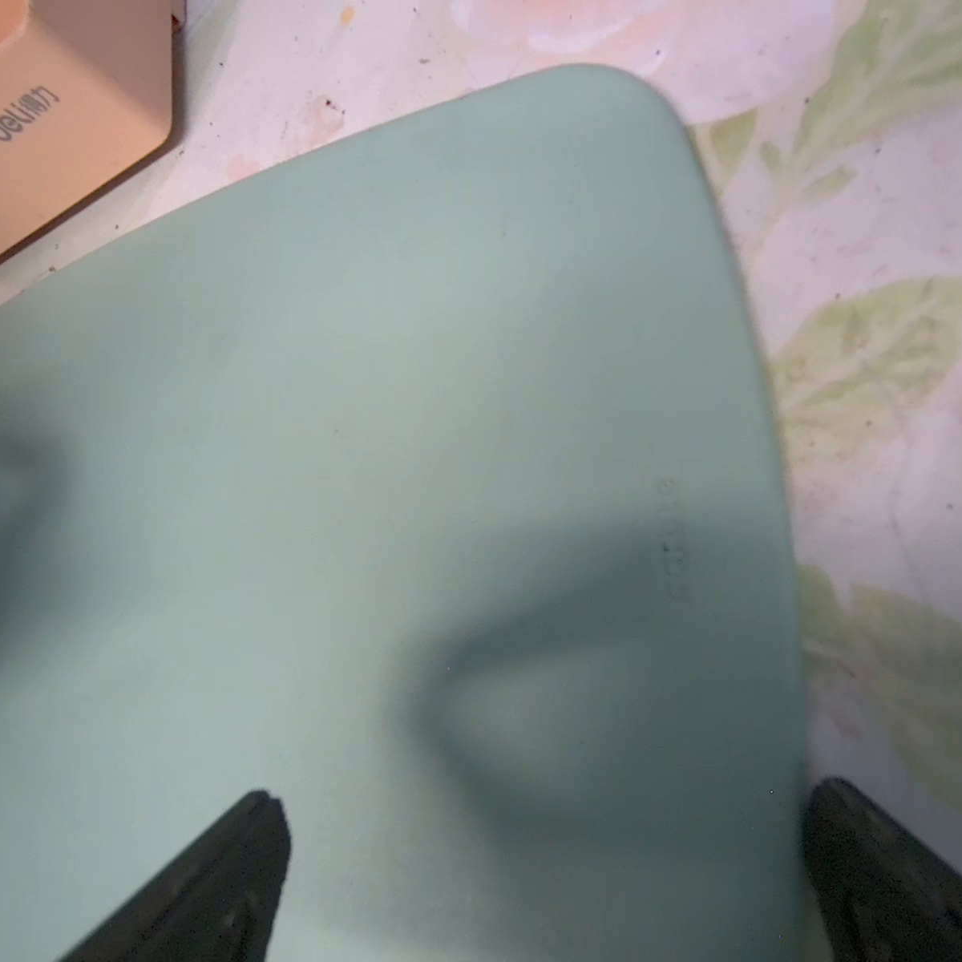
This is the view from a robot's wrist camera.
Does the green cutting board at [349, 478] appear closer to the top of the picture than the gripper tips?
Yep

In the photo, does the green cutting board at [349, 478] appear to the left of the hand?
Yep

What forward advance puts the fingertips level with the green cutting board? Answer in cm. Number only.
6.4

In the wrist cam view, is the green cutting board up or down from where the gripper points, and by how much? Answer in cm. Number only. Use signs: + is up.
+2.7

